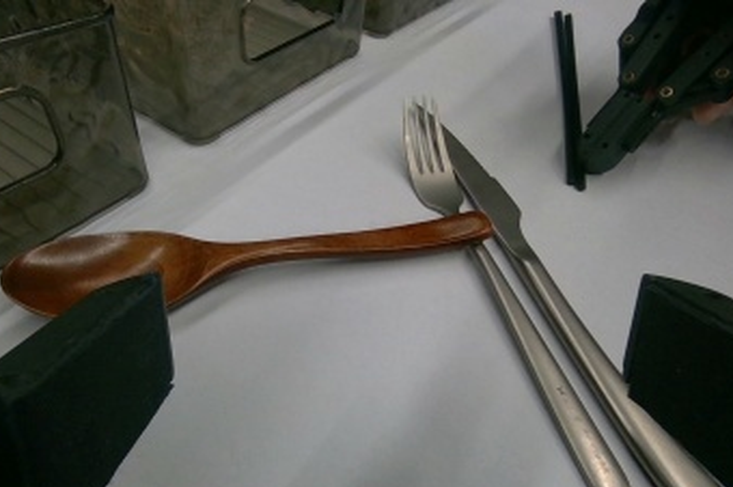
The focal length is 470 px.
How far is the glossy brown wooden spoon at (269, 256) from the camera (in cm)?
17.4
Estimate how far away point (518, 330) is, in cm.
17.8
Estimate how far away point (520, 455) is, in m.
0.15
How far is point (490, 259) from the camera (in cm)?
20.0
